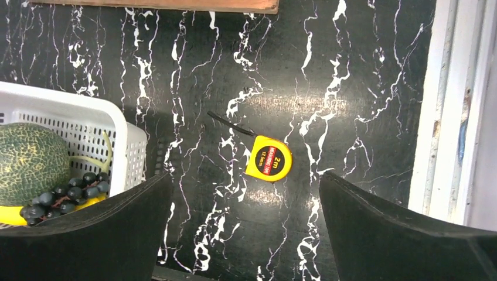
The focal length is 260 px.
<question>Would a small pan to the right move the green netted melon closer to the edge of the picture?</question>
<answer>yes</answer>
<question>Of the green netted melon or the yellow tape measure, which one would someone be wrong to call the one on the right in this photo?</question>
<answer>the green netted melon</answer>
